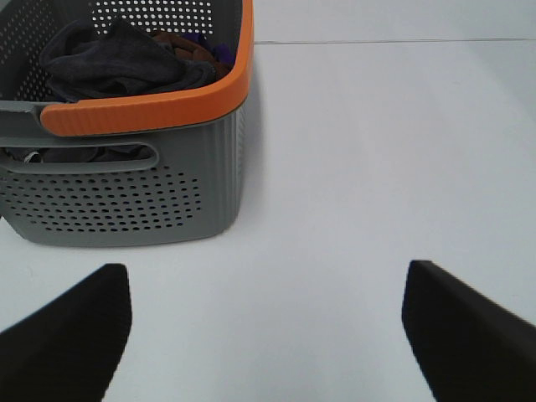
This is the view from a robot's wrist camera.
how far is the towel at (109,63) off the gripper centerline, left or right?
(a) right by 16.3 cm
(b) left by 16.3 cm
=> (b) left by 16.3 cm
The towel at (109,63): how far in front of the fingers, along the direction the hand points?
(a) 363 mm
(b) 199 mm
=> (a) 363 mm
